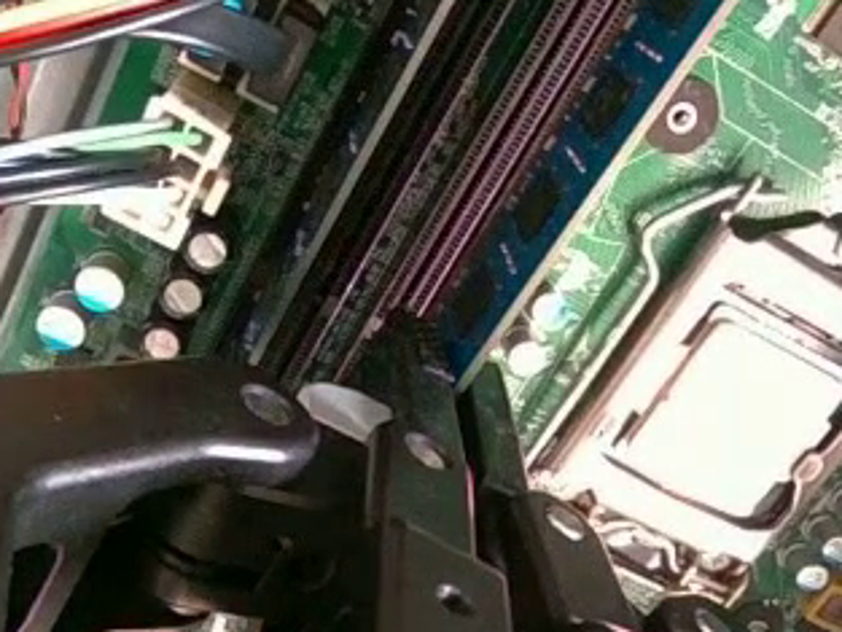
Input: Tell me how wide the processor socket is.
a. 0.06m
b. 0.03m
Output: a. 0.06m
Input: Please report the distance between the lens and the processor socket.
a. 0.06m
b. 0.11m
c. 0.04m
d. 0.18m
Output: d. 0.18m
